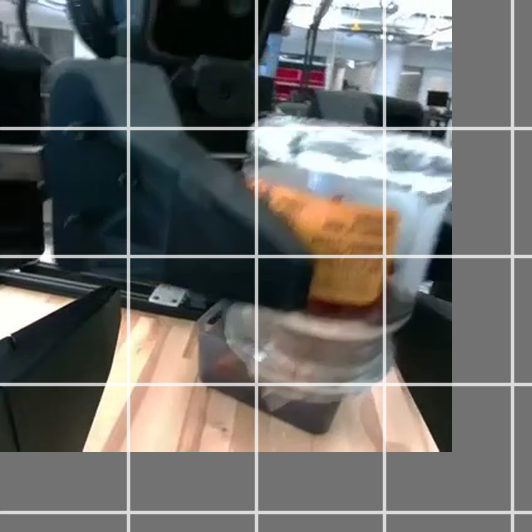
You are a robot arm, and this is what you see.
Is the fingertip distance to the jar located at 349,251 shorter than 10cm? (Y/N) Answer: Y
